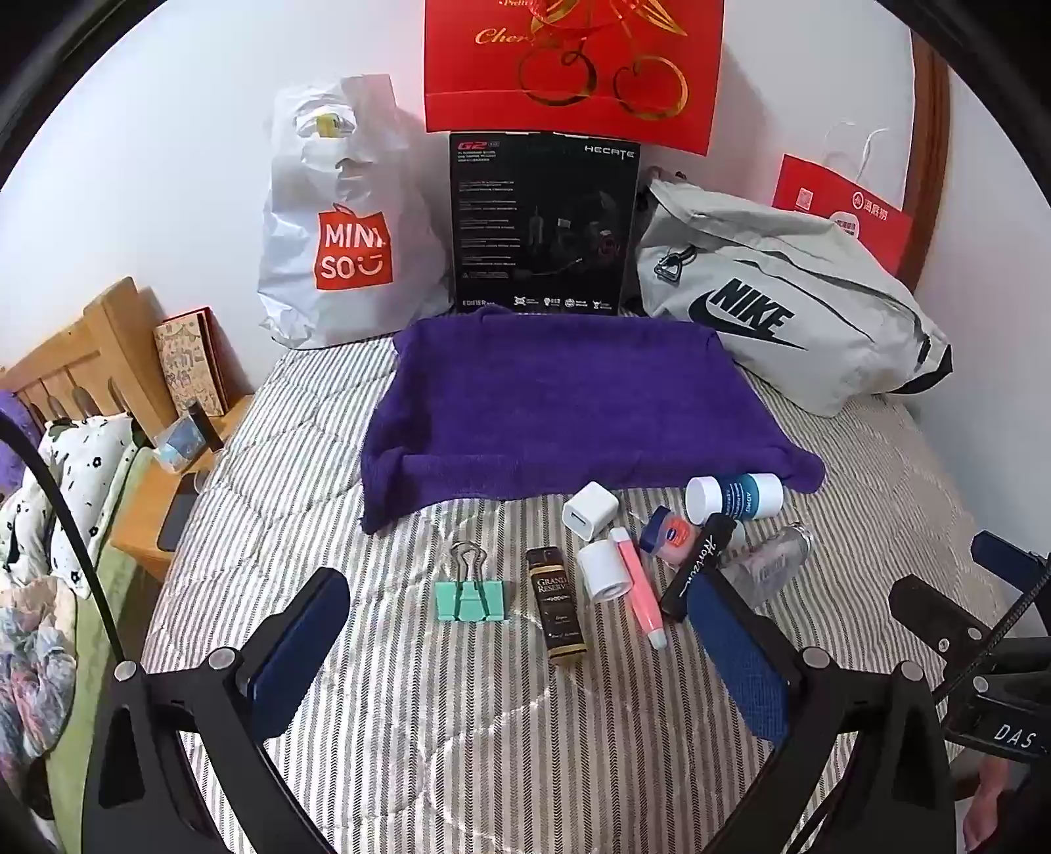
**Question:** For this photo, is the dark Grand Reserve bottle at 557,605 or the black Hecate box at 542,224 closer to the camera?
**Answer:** dark Grand Reserve bottle

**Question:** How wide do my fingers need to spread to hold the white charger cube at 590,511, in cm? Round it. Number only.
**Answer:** 4

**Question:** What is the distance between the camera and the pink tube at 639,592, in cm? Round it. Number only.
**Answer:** 23

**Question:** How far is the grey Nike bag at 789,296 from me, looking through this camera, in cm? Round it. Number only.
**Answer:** 33

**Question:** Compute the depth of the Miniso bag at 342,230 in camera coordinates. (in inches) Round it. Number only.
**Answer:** 13

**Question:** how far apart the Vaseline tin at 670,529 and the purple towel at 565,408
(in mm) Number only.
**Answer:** 151

